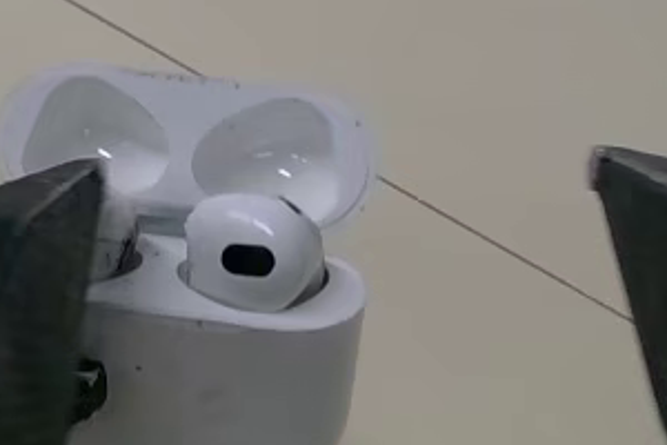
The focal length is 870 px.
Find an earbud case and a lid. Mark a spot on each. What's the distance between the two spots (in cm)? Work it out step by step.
Earbud case: at (227, 399), depth: about 10.0 cm
Lid: at (178, 139), depth: about 11.1 cm
Gap across the image: about 3.0 cm
Depth gap = 11.1 - 10.0 = 1.1 cm
Distance = sqrt(gap across the image^2 + depth gap^2) = sqrt(3.0^2 + 1.1^2) = 3.2 cm
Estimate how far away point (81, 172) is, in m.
0.092
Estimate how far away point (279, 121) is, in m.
0.112
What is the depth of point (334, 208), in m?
0.105
